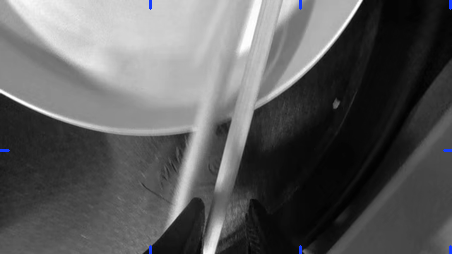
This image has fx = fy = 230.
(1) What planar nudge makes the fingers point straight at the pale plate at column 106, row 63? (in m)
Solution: 0.059 to the left / 0.052 up
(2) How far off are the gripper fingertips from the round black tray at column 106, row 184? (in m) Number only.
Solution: 0.074
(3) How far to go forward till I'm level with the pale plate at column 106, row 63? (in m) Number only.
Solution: 0.044
